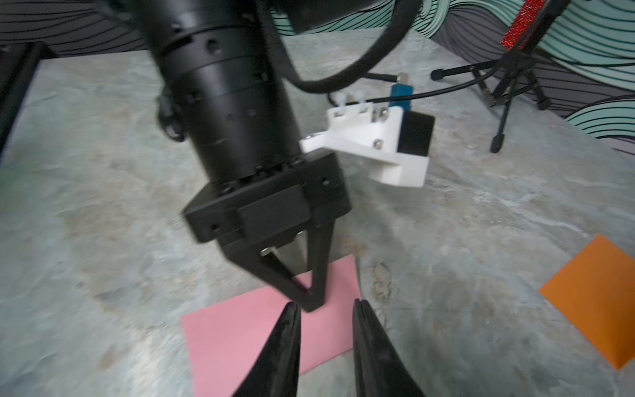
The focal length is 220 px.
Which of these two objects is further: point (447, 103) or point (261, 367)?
point (447, 103)

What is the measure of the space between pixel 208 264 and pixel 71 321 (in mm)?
90

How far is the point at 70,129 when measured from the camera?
27.1 centimetres

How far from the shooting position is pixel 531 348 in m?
0.163

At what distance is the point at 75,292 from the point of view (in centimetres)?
16.7

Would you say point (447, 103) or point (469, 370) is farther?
point (447, 103)

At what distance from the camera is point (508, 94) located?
0.329m

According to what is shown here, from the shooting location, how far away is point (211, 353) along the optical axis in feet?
0.473

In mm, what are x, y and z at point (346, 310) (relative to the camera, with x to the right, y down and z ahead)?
(17, 80, 166)

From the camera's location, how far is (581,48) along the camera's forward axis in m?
0.362

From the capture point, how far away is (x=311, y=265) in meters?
0.153

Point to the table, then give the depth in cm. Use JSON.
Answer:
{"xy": [464, 241], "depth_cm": 21.3}

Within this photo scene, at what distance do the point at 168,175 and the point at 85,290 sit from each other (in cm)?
11.3

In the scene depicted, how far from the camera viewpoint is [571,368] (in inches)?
6.20

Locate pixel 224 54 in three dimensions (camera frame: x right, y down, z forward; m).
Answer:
(-0.043, -0.057, 0.097)

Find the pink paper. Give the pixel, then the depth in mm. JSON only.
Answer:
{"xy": [240, 333], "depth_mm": 151}

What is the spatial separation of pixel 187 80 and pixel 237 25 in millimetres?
32

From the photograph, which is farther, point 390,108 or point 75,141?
point 75,141

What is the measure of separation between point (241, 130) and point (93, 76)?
423 millimetres
